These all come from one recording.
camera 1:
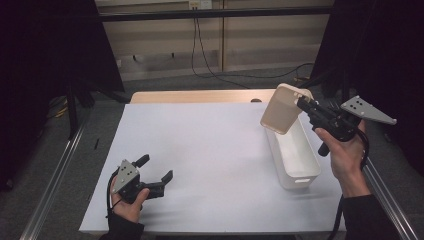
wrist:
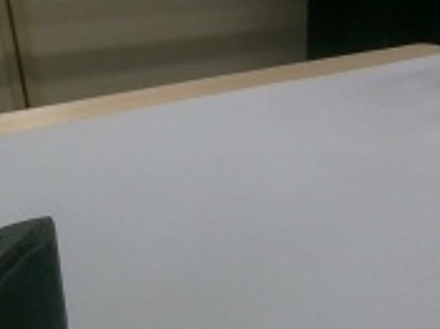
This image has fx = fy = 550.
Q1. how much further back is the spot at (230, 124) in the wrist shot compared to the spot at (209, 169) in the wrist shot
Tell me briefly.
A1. 2.6 inches, approximately.

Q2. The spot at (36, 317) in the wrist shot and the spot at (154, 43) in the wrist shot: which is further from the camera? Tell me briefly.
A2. It would be the spot at (154, 43) in the wrist shot.

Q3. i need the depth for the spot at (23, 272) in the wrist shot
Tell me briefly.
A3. Somewhere near 3.2 inches.

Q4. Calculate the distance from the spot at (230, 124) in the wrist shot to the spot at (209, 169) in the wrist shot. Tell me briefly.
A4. 3.0 inches or so.

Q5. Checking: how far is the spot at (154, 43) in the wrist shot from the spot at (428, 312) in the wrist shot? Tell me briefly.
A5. Close to 60.0 inches.

